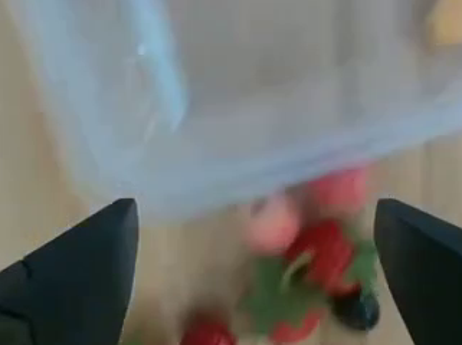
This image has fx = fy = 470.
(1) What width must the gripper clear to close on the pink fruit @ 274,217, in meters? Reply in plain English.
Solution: The pink fruit @ 274,217 has a width of 0.024 m.
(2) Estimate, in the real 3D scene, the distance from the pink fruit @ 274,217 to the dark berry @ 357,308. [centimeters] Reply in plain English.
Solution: From the pink fruit @ 274,217 to the dark berry @ 357,308 it is 5.9 cm.
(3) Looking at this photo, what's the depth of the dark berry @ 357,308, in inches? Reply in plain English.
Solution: The camera is separated from the dark berry @ 357,308 by 8.3 in.
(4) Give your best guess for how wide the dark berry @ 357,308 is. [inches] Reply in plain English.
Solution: Edge to edge, the dark berry @ 357,308 spans 0.8 in.
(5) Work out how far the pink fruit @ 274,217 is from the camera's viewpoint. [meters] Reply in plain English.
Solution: In camera coordinates, the pink fruit @ 274,217 has a depth of 0.198 m.
